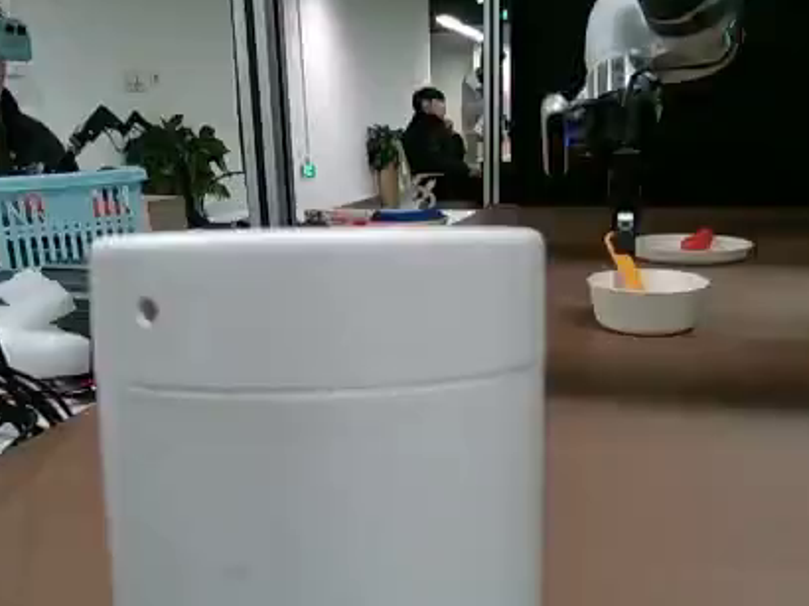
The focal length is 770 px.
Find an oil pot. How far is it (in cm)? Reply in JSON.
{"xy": [318, 478], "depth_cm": 8.3}
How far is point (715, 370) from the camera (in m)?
0.640
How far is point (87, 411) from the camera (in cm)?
59.9
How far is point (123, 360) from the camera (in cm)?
8.7
